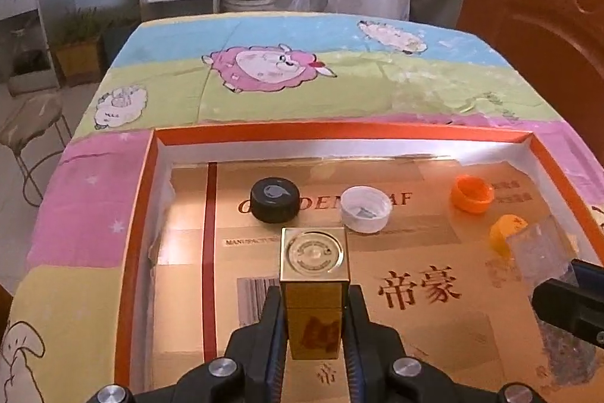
(1) What's the camera depth reading for the gold bar-shaped box, in centimeters?
Solution: Around 9.4 cm
(2) What does the gold bar-shaped box measure across, in centimeters?
Solution: Around 1.7 cm
(3) To pick up the black cap, how wide is it across, in centimeters?
Solution: Around 2.9 cm
(4) Along the viewing direction, how far away is the black cap, in centimeters?
Solution: Around 21.2 cm
